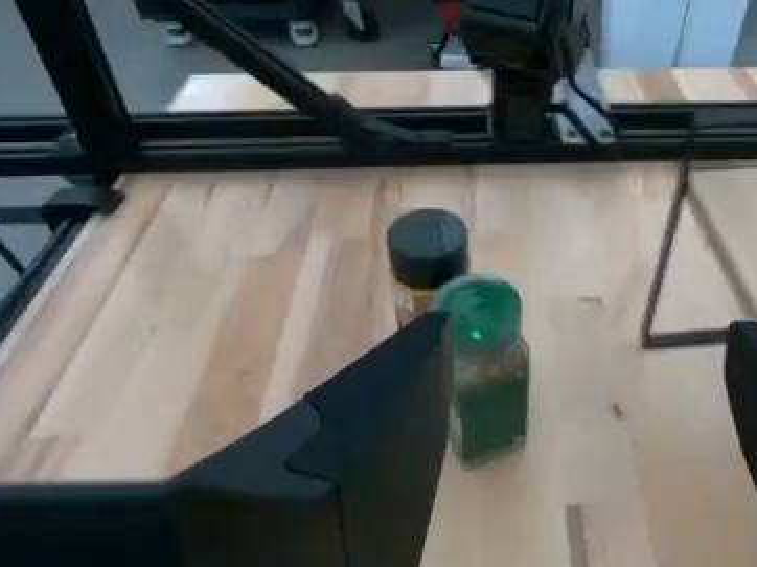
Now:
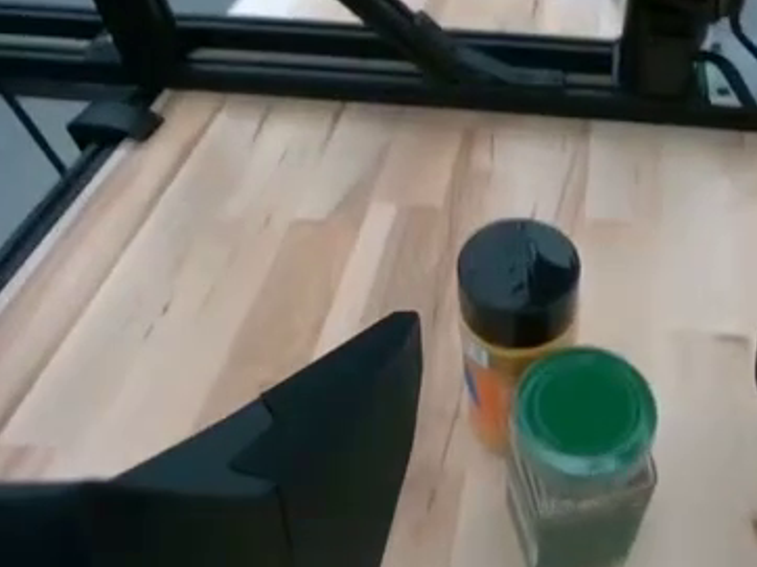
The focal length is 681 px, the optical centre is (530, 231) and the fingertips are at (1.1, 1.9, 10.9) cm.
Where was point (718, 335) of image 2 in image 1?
[579, 298]
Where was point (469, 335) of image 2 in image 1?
[399, 289]
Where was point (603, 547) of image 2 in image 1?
[505, 421]
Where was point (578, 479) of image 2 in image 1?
[478, 346]
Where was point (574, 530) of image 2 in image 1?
[481, 396]
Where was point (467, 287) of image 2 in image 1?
[396, 253]
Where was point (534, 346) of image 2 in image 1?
[444, 281]
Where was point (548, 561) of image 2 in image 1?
[468, 436]
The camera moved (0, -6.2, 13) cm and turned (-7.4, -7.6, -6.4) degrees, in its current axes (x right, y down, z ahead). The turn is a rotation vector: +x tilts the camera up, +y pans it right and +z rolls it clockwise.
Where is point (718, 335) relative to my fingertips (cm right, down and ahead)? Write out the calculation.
Same point in image 1: (579, 298)
Lens distortion: small
With the camera's turn undone = (579, 298) rotated by (7.4, 7.6, 6.4) degrees = (668, 220)
Shift in y = 220 - 335 = -115 px
Pixels from centre = 220 - 231 = -11 px
Depth = (focal length × move down - pixels from centre × move ahead) / shift = (681 × (-6.2) - (-11) × 13) / (-115) = (-4222.2 - (-143)) / (-115) = -4079.2 / (-115) = 35.5 cm
Right of the camera = (x - centre x) × depth / focal length = (718 - 530) × 35.5 / 681 = 9.8 cm
Down from the camera = (y - centre y) × depth / focal length = (335 - 231) × 35.5 / 681 = 5.4 cm
From the fingertips = (right, down, depth) - fingertips = (9.8, 5.4, 35.5) - (1.1, 1.9, 10.9) = (8.7, 3.5, 24.6) cm
Would closing now pinch that exact spot? no
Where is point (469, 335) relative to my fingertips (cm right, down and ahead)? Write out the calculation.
Same point in image 1: (399, 289)
Lens distortion: small
With the camera's turn undone = (399, 289) rotated by (7.4, 7.6, 6.4) degrees = (490, 191)
Shift in y = 191 - 335 = -144 px
Pixels from centre = 191 - 231 = -40 px
Depth = (focal length × move down - pixels from centre × move ahead) / shift = (681 × (-6.2) - (-40) × 13) / (-144) = (-4222.2 - (-520)) / (-144) = -3702.2 / (-144) = 25.7 cm
Right of the camera = (x - centre x) × depth / focal length = (469 - 530) × 25.7 / 681 = -2.3 cm
Down from the camera = (y - centre y) × depth / focal length = (335 - 231) × 25.7 / 681 = 3.9 cm
From the fingertips = (right, down, depth) - fingertips = (-2.3, 3.9, 25.7) - (1.1, 1.9, 10.9) = (-3.4, 2.0, 14.8) cm
Would closing now pinch that exact spot? no
